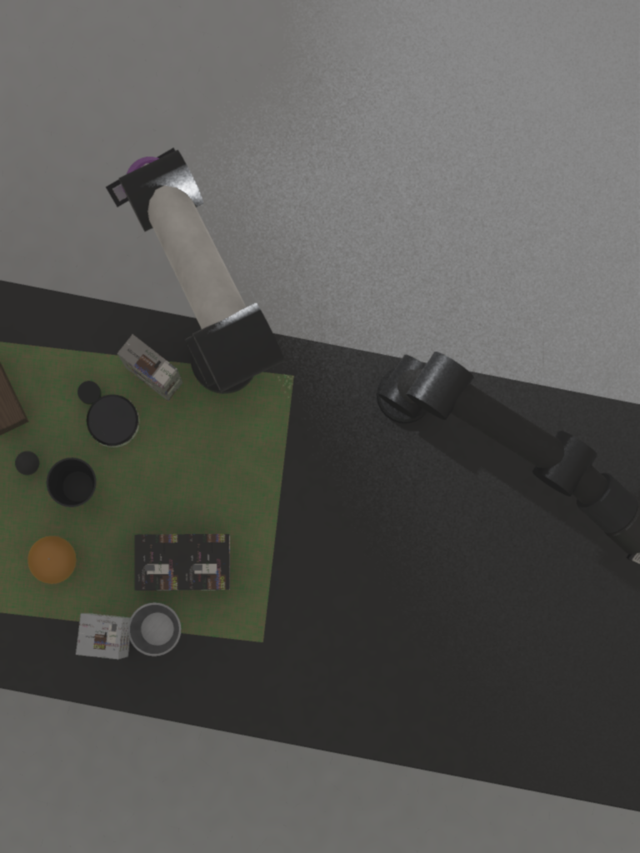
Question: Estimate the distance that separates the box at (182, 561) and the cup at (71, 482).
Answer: about 0.24 m

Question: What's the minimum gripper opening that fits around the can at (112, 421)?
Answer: about 0.09 m

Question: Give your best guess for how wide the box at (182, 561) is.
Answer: about 0.09 m

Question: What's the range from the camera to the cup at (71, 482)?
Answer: about 3.18 m

